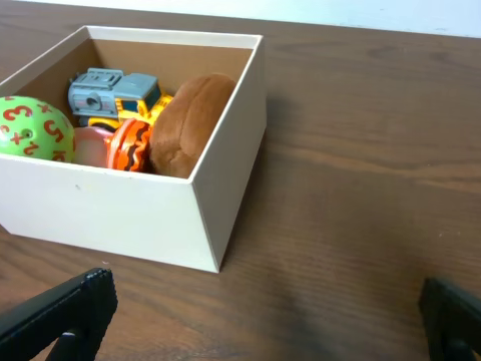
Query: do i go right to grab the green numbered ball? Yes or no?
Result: No
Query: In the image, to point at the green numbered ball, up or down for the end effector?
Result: up
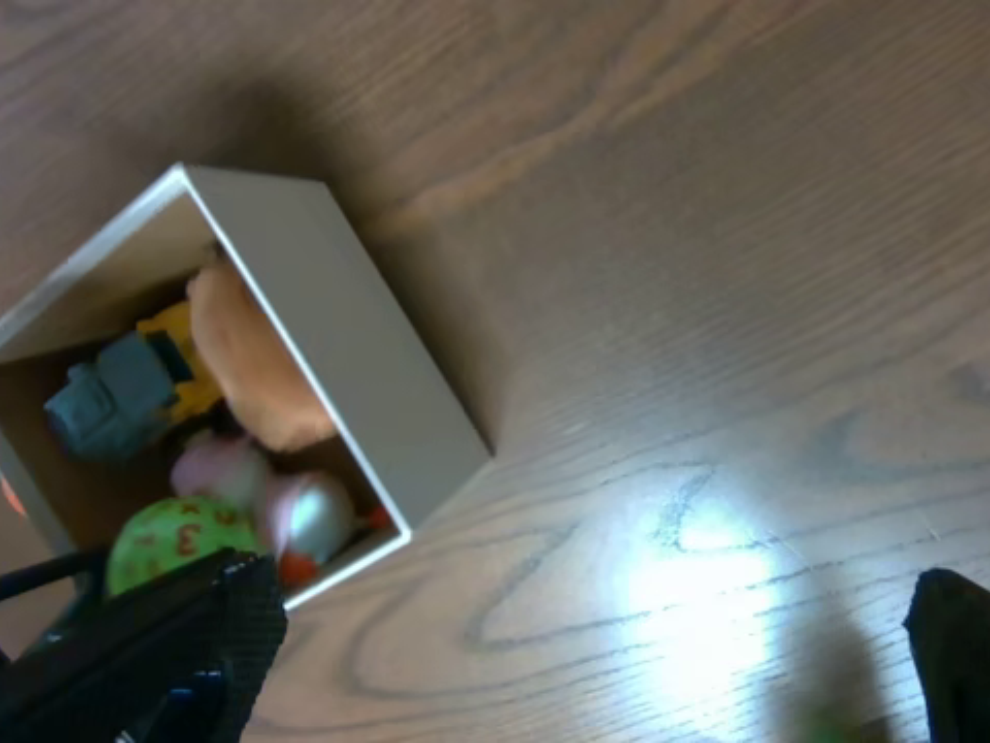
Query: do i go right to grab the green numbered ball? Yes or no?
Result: No
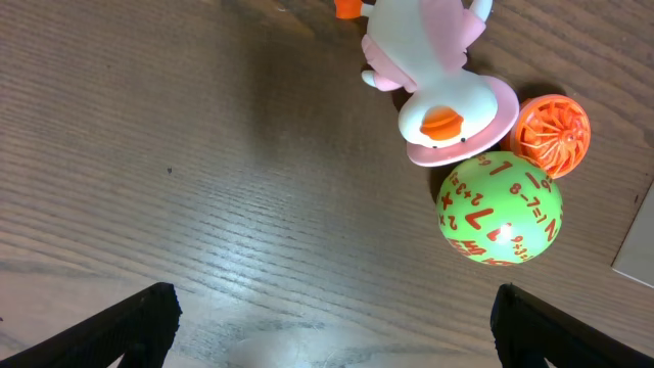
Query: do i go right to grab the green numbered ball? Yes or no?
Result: Yes
